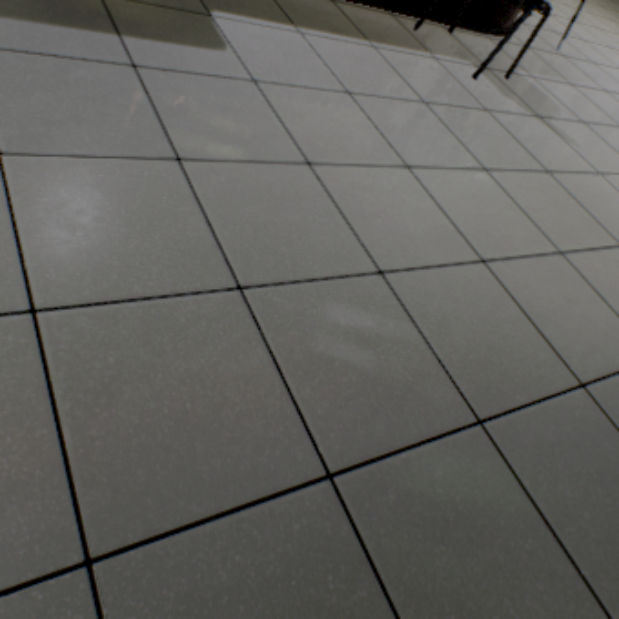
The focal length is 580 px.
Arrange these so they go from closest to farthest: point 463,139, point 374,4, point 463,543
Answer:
1. point 463,543
2. point 463,139
3. point 374,4

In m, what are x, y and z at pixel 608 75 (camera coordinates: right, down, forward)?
(2.59, -2.05, 4.95)

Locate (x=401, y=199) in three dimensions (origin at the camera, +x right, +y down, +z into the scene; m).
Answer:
(0.33, -0.41, 2.13)

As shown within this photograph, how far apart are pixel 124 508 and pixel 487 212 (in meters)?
1.81

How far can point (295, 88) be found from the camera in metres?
2.33

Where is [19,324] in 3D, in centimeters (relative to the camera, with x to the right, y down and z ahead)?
(-59, 3, 117)

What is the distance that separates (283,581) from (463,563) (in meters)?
0.41

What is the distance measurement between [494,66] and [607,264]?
1.86 m

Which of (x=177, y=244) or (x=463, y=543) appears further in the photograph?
(x=177, y=244)

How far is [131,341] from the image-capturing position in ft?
4.15

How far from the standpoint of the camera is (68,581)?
0.96m

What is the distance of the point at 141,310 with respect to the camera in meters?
1.32

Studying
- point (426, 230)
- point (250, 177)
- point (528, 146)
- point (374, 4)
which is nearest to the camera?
point (250, 177)

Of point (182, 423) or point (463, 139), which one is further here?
point (463, 139)

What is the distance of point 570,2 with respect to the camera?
6.80 meters

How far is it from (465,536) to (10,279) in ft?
3.67

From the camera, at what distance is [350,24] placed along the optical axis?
3.10m

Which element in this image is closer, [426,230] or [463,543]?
[463,543]

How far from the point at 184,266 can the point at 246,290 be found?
6.7 inches

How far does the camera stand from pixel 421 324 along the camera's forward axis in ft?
5.67

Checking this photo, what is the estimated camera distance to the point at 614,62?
17.8 ft

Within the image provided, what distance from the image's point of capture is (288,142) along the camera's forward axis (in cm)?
204

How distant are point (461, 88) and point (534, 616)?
2.66 m
